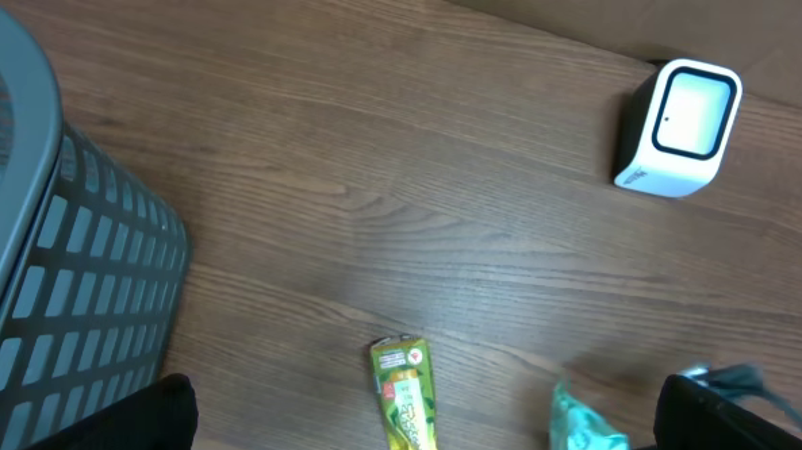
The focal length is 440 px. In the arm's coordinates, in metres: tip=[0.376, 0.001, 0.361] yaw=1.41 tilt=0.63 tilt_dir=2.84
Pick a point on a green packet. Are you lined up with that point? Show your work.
Green packet: at (399, 352)
Going straight down, the gripper lands at: (379, 336)
Error right in the image ≈ 0.019 m
Error up in the image ≈ -0.013 m
Image right, in the arm's axes = (cos(yaw), sin(yaw)) = (cos(1.41), sin(1.41)) = (0.160, 0.987)
Image up, in the arm's axes = (-sin(yaw), cos(yaw)) = (-0.987, 0.160)
Move = error right × image right + error up × image up = 0.019 × (0.160, 0.987) + (-0.013) × (-0.987, 0.160) = (0.016, 0.017) m
Goal = tip + move = (0.376, 0.001) + (0.016, 0.017) = (0.392, 0.018) m
Length of the move = √(0.016² + 0.017²) = 0.023 m
Lined up (within 0.02 m)? 0.023 ≥ 0.02, so no
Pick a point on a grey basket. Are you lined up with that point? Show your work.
Grey basket: at (87, 247)
Going straight down, the gripper lands at: (379, 336)
Error right in the image ≈ -0.175 m
Error up in the image ≈ 0.056 m
Image right, in the arm's axes = (cos(yaw), sin(yaw)) = (cos(1.41), sin(1.41)) = (0.160, 0.987)
Image up, in the arm's axes = (-sin(yaw), cos(yaw)) = (-0.987, 0.160)
Move = error right × image right + error up × image up = -0.175 × (0.160, 0.987) + 0.056 × (-0.987, 0.160) = (-0.083, -0.164) m
Goal = tip + move = (0.376, 0.001) + (-0.083, -0.164) = (0.293, -0.163) m
Length of the move = √((-0.083)² + (-0.164)²) = 0.184 m
Lined up (within 0.02 m)? 0.184 ≥ 0.02, so no
